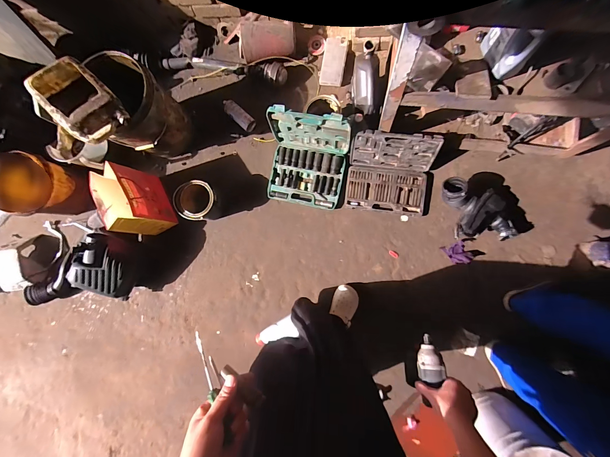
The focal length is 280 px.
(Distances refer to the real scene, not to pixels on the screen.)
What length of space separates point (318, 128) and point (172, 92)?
796 mm

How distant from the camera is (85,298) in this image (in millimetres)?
1366

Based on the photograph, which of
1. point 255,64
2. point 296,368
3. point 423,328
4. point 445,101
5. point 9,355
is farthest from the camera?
point 9,355

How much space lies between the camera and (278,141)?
4.062 ft

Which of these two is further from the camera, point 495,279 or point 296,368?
point 495,279

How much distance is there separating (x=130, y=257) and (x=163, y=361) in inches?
19.55

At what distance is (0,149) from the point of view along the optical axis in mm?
1266

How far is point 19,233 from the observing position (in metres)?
1.359

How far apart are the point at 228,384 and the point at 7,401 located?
1.771m

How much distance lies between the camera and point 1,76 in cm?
113.2

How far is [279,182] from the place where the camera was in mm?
1271

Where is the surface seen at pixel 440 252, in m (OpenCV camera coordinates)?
(0.572, 0.100, 1.182)

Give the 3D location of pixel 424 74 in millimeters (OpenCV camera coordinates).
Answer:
(340, -438, 795)

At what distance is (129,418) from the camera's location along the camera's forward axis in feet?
4.016

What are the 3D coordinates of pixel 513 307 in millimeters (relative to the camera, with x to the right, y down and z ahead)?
(808, 309, 1086)

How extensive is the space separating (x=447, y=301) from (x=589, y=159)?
0.801 m

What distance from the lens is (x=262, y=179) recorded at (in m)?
1.287

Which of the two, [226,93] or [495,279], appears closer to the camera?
[495,279]

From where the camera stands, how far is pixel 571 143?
1.041 m

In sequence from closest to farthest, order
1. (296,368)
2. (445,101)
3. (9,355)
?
(296,368) < (445,101) < (9,355)

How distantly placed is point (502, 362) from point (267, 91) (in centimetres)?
147.2

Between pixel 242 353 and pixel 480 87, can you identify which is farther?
pixel 242 353

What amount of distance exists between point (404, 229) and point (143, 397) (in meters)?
1.366
